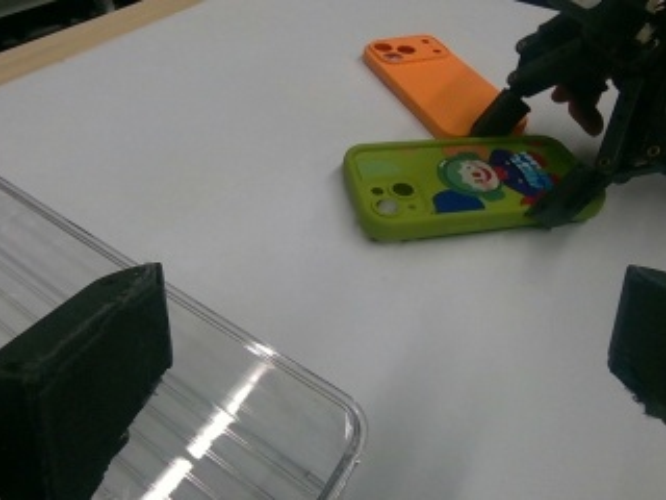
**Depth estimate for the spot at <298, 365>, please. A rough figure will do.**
Close to 204 millimeters.

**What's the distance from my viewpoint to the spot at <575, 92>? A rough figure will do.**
277 millimeters, roughly.

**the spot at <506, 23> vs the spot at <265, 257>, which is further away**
The spot at <506, 23>, it's more distant.

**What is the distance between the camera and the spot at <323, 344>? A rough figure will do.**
Approximately 211 millimeters.

